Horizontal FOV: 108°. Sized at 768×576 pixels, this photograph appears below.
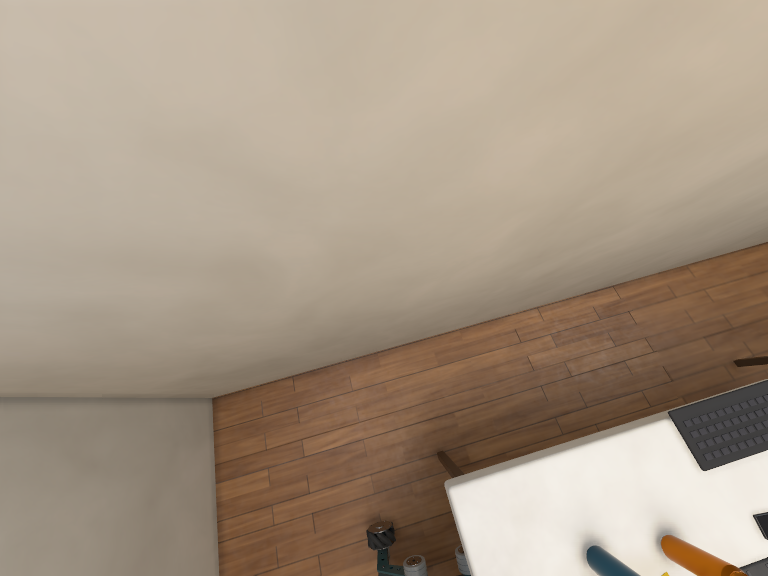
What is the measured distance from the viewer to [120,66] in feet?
0.746

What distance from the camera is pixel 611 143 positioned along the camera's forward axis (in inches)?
19.28

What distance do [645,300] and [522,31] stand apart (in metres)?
2.260

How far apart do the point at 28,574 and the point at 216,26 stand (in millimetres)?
1399

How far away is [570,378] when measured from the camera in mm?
1698

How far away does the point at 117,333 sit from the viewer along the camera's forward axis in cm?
64.1

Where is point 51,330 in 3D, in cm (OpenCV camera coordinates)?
(-65.7, 8.4, 55.6)

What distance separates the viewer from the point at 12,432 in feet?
2.645

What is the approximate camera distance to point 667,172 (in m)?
0.642

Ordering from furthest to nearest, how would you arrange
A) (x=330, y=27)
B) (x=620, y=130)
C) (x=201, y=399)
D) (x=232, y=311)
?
1. (x=201, y=399)
2. (x=232, y=311)
3. (x=620, y=130)
4. (x=330, y=27)

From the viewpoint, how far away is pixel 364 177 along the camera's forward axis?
1.338 ft

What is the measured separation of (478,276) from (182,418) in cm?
161.3

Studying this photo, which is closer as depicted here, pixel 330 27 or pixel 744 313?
pixel 330 27

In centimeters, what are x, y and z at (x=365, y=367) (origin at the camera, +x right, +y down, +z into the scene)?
(-11.6, 49.8, 176.3)

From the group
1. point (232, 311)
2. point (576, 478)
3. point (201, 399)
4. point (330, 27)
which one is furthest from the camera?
point (201, 399)

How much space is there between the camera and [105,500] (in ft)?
3.271

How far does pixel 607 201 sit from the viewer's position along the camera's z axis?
696 mm

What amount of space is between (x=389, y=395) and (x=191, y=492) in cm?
108.9

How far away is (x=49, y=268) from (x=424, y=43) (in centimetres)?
57.7

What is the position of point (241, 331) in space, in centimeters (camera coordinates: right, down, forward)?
(-42.4, 12.9, 83.7)

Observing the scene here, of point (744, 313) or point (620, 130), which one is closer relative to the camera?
point (620, 130)

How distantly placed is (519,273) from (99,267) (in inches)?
44.76

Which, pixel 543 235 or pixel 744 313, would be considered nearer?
pixel 543 235
